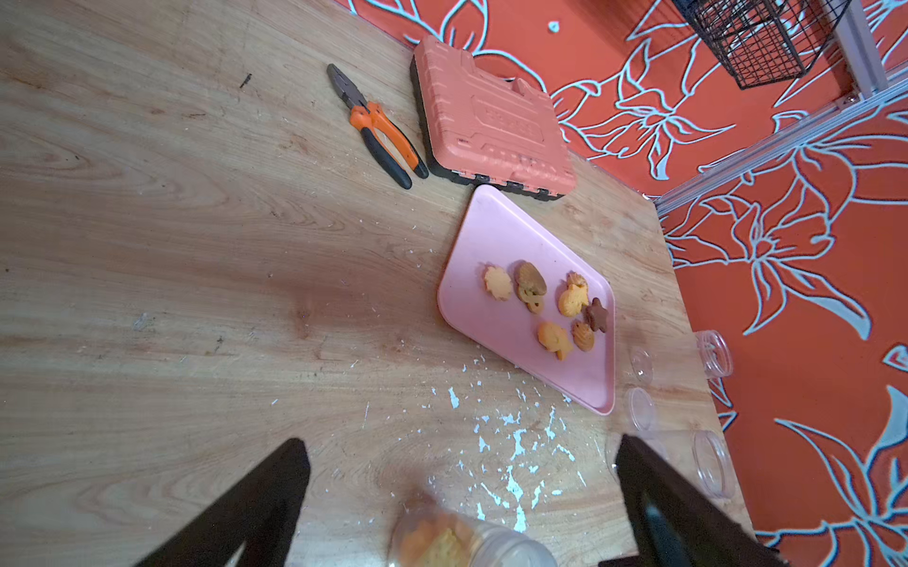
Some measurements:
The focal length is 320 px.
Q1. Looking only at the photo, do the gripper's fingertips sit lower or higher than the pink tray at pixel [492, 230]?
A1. Lower

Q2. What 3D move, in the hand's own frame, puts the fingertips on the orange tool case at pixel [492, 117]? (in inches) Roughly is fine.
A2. Right by 2 in / up by 3 in / forward by 17 in

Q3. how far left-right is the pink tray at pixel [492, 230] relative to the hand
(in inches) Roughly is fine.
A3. Right by 2 in

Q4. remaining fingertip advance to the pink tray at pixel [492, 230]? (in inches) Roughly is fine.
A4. Approximately 15 in

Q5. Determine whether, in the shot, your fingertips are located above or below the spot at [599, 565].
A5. Above

